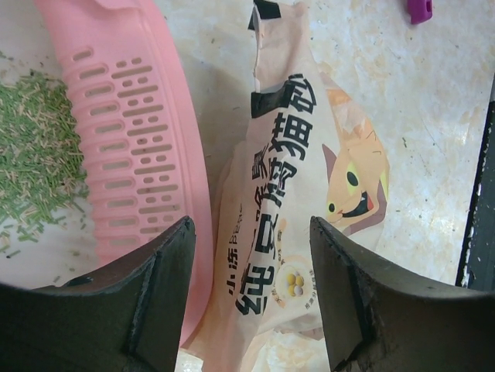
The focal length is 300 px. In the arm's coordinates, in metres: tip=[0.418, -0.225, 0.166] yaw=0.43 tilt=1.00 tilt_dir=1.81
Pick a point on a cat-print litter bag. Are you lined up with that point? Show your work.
Cat-print litter bag: at (310, 159)
Going straight down, the gripper lands at: (232, 223)
Error right in the image ≈ 0.043 m
Error up in the image ≈ 0.039 m
Image right, in the arm's axes = (cos(yaw), sin(yaw)) = (cos(0.43), sin(0.43)) = (0.909, 0.417)
Image up, in the arm's axes = (-sin(yaw), cos(yaw)) = (-0.417, 0.909)
Move = error right × image right + error up × image up = 0.043 × (0.909, 0.417) + 0.039 × (-0.417, 0.909) = (0.023, 0.053) m
New position = tip + move = (0.418, -0.225) + (0.023, 0.053) = (0.441, -0.172) m
Distance to move = √(0.023² + 0.053²) = 0.058 m
Lined up (within 0.02 m)? 0.058 ≥ 0.02, so no
